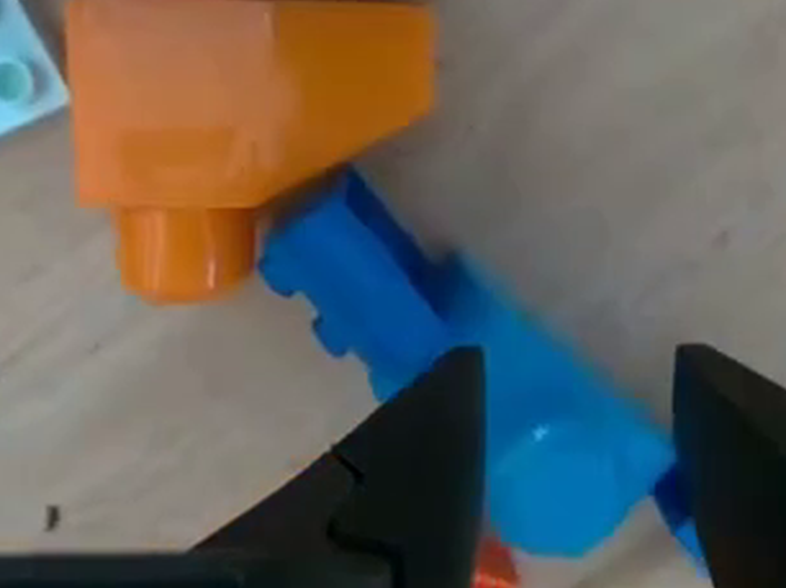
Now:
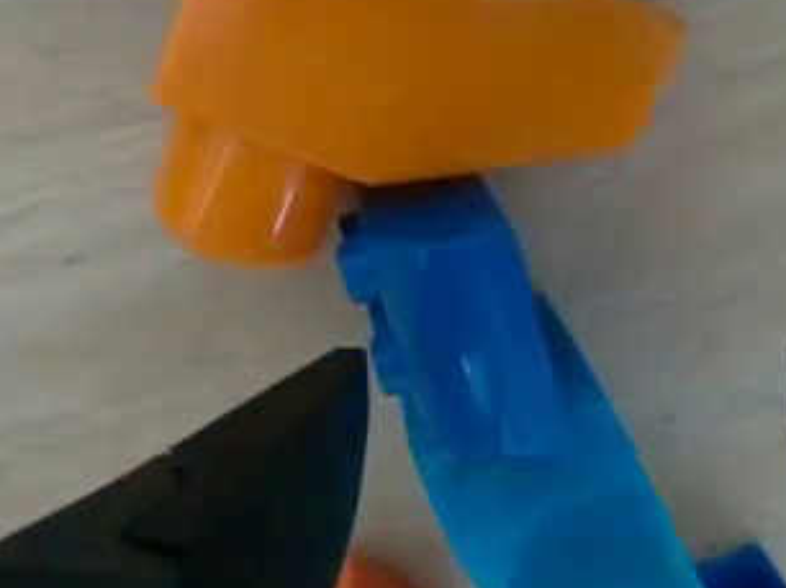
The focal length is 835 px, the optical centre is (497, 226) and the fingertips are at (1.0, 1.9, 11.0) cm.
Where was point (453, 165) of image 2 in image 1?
[306, 171]
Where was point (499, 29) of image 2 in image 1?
[291, 64]
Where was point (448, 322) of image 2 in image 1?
[346, 286]
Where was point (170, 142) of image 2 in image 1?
[118, 232]
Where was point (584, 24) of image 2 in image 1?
[350, 37]
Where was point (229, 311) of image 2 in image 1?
[217, 348]
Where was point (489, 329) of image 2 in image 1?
[370, 282]
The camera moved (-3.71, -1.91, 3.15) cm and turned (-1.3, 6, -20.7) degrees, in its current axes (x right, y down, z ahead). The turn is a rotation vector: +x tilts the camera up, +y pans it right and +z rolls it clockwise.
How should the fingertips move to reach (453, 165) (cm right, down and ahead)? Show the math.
Same point in image 1: (306, 171)
Lens distortion: small
With the camera's turn undone = (306, 171) rotated by (1.3, -6, 20.7) degrees = (249, 69)
Parallax in x = 249 - 453 = -204 px
Pixels from centre = 249 - 497 = -248 px
Depth = (focal length × move right - pixels from centre × move ahead) / parallax = (835 × (-3.71) - (-248) × 3.15) / (-204) = (-3097.85 - (-781.2)) / (-204) = -2316.65 / (-204) = 11.4 cm
Right of the camera = (x - centre x) × depth / focal length = (453 - 497) × 11.4 / 835 = -0.6 cm
Down from the camera = (y - centre y) × depth / focal length = (165 - 226) × 11.4 / 835 = -0.8 cm
From the fingertips = (right, down, depth) - fingertips = (-0.6, -0.8, 11.4) - (1.0, 1.9, 11.0) = (-1.6, -2.7, 0.4) cm
Is that point where the fingertips would close? no
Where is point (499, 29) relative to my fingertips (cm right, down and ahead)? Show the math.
Same point in image 1: (291, 64)
Lens distortion: small
With the camera's turn undone = (291, 64) rotated by (1.3, -6, 20.7) degrees = (273, -41)
Parallax in x = 273 - 499 = -226 px
Pixels from centre = 273 - 497 = -224 px
Depth = (focal length × move right - pixels from centre × move ahead) / parallax = (835 × (-3.71) - (-224) × 3.15) / (-226) = (-3097.85 - (-705.6)) / (-226) = -2392.25 / (-226) = 10.6 cm
Right of the camera = (x - centre x) × depth / focal length = (499 - 497) × 10.6 / 835 = 0.0 cm
Down from the camera = (y - centre y) × depth / focal length = (29 - 226) × 10.6 / 835 = -2.5 cm
From the fingertips = (right, down, depth) - fingertips = (0.0, -2.5, 10.6) - (1.0, 1.9, 11.0) = (-1.0, -4.4, -0.4) cm
Is that point where the fingertips would close? no
